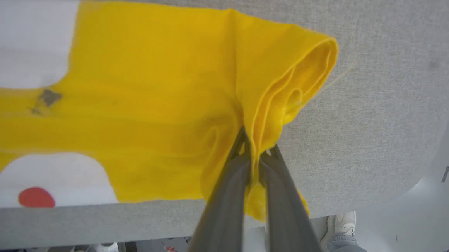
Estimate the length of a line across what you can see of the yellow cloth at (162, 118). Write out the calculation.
Physical size ≈ 12.6 cm
Edges: (152, 199), (176, 7)
Apparent size = sqrt((176 - 152)^2 + (199 - 7)^2) = 193 px
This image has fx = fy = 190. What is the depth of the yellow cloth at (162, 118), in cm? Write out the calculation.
Depth = focal length * physical size / apparent size = 190 * 12.6 / 193 = 12.4 cm
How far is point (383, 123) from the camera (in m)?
0.182
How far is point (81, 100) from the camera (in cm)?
10.8
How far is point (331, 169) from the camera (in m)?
0.185
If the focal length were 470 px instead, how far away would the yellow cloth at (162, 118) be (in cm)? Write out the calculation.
Depth = focal length * physical size / apparent size = 470 * 12.6 / 193 = 30.7 cm
